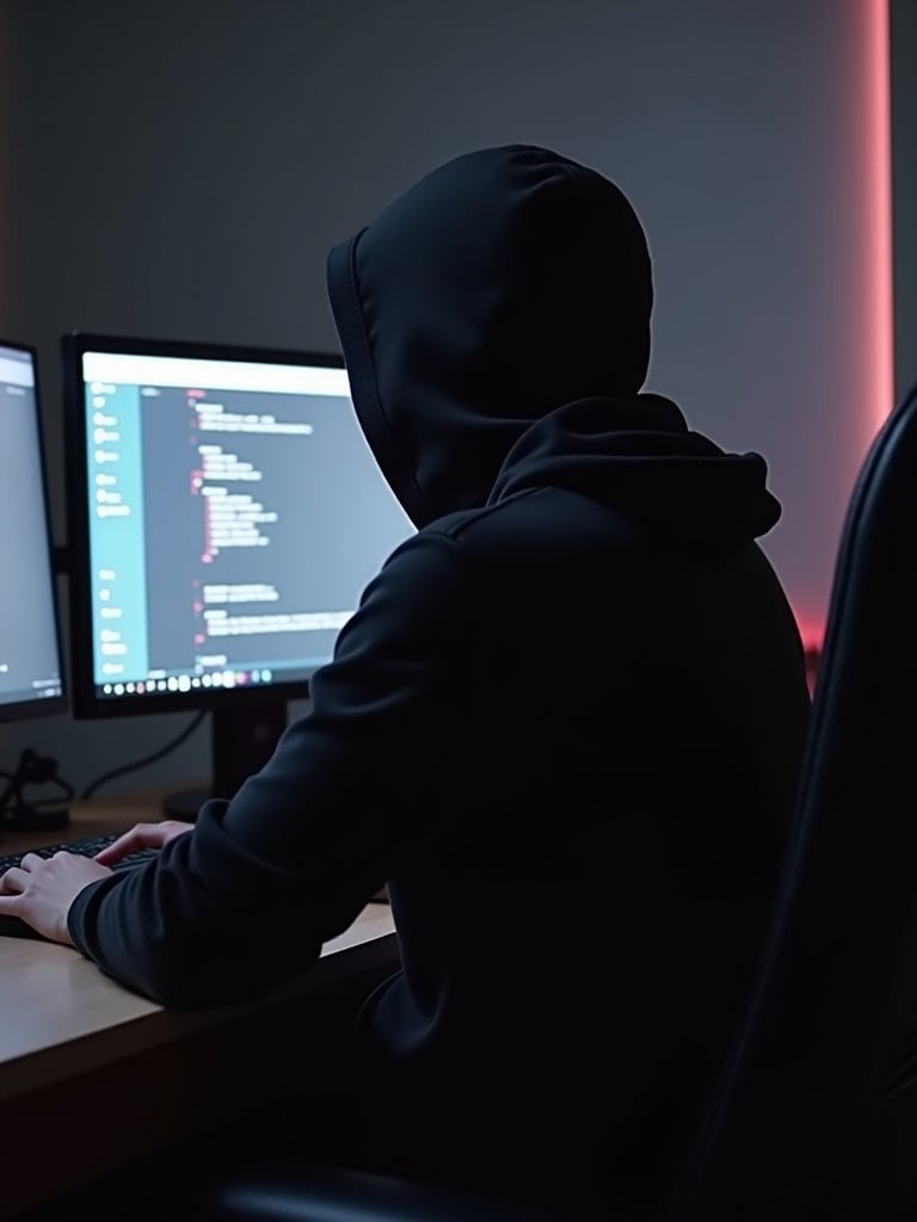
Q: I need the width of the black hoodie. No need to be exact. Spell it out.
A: forty-nine centimetres
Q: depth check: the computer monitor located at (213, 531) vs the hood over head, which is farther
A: the computer monitor
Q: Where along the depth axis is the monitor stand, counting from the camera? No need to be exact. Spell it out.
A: two hundred thirty centimetres
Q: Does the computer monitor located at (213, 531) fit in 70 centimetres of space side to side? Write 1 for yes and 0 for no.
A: 1
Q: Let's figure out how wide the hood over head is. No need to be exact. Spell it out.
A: twenty-six centimetres
